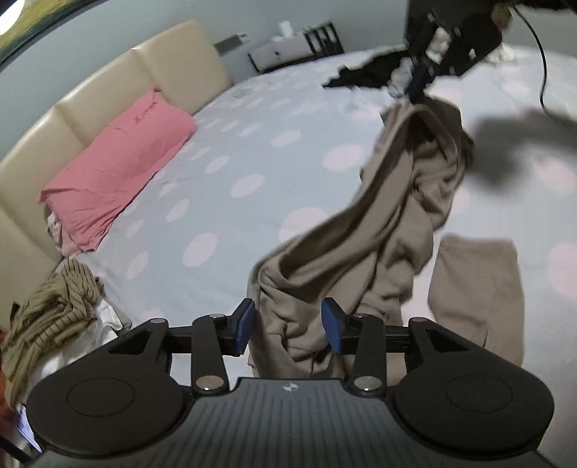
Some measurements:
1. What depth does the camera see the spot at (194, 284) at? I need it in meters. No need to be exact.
0.36 m
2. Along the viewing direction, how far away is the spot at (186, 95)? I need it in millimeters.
1171 mm
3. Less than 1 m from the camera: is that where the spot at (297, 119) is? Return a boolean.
true
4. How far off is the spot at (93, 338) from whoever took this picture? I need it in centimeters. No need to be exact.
32 cm
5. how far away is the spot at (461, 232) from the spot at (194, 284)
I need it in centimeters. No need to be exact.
34 cm
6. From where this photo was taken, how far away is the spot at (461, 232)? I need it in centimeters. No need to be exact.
23 cm
